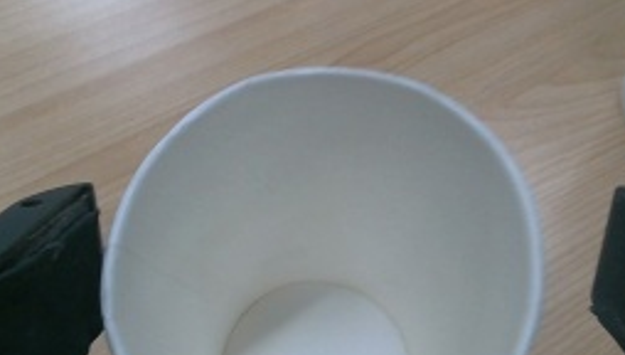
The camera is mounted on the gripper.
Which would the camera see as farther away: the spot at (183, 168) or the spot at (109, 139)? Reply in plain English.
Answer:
That would be the spot at (109, 139).
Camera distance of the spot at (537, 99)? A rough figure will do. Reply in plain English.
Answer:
I'd estimate 21 centimetres.
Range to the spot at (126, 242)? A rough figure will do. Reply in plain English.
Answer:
Its depth is about 9 centimetres.
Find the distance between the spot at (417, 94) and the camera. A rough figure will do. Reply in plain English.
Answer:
About 10 centimetres from the camera.
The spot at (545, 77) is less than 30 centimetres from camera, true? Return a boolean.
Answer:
true
